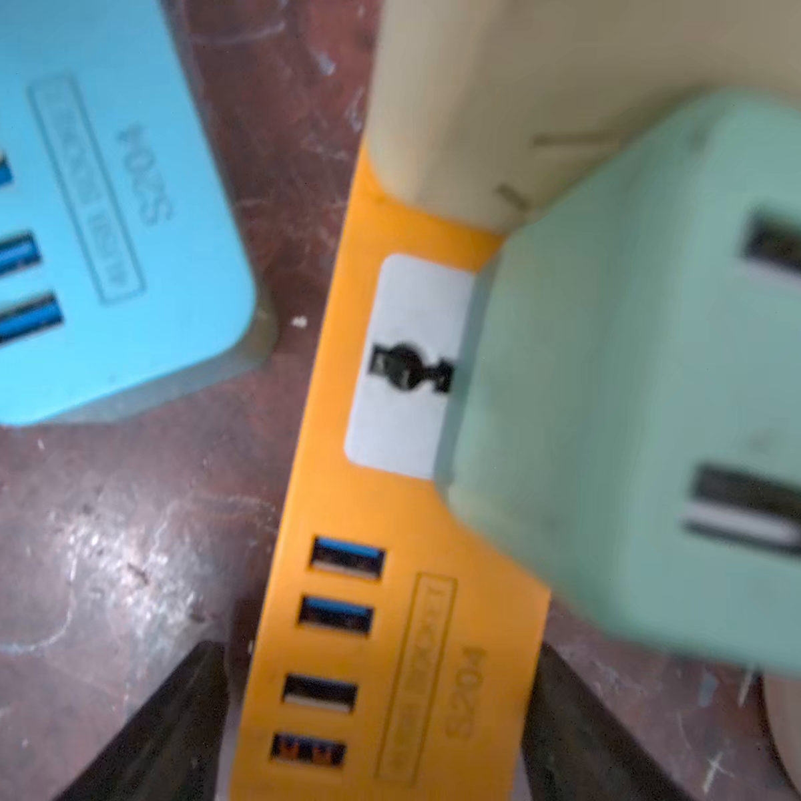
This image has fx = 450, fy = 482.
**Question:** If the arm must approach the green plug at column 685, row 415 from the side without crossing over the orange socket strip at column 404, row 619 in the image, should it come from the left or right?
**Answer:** right

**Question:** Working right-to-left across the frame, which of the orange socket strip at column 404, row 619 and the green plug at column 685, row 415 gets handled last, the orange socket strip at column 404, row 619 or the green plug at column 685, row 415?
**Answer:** the orange socket strip

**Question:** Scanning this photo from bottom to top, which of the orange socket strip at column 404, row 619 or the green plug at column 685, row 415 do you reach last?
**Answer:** the green plug

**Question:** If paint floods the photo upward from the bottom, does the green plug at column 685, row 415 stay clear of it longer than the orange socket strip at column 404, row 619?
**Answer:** yes

